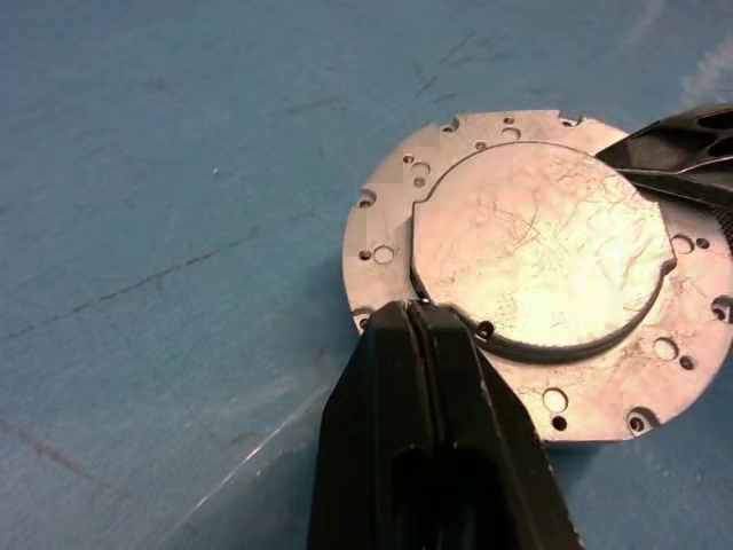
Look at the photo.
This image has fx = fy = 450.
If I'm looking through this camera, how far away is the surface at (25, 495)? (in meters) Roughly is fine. Somewhere near 0.11 m.
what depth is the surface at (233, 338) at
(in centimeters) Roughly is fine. Estimated at 14 cm.
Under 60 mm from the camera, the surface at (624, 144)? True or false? False.
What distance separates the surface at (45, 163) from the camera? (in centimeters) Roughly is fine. 16 cm from the camera.
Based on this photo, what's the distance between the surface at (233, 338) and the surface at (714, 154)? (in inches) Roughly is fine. I get 6 in.
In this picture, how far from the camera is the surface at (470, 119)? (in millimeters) About 134 mm from the camera.
